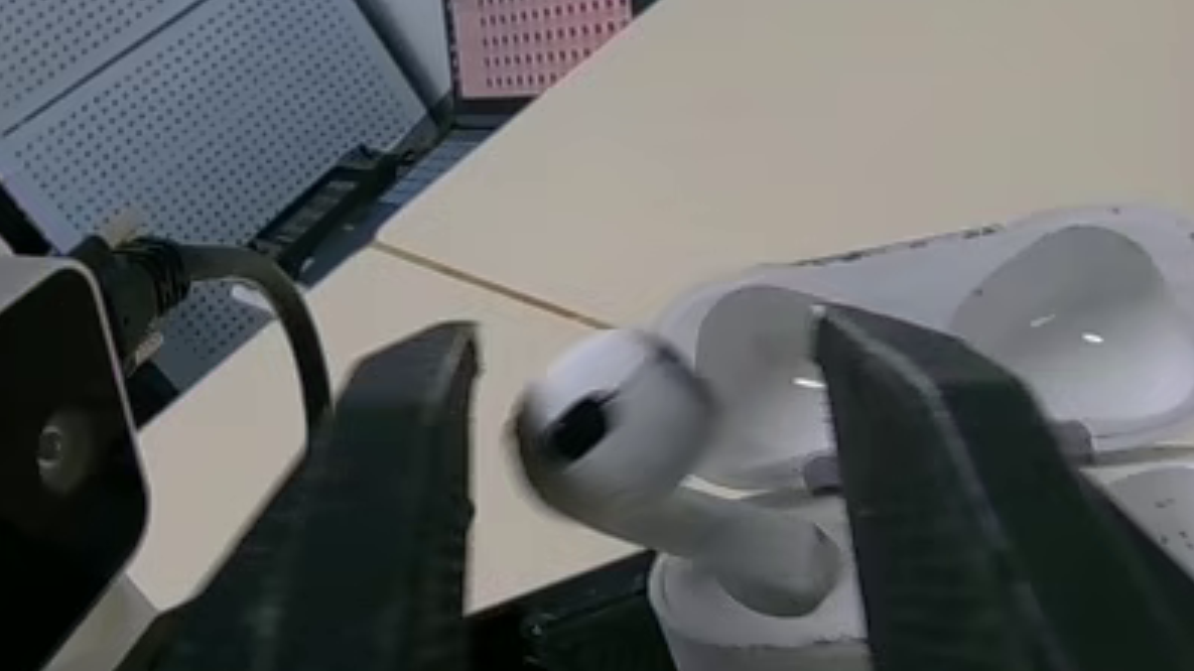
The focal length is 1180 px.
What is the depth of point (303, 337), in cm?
20.3
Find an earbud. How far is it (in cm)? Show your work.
Position in the image: (618, 421)
Edge pixels: (554, 364), (777, 614)
Size in pixels = √((777 − 554)² + (614 − 364)²) = 335 px
True size ≈ 2.8 cm
Depth = focal length × true size / size in pixels = 1180 × 2.8 / 335 = 9.9 cm
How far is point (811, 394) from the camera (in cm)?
10.0
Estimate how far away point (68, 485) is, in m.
0.126
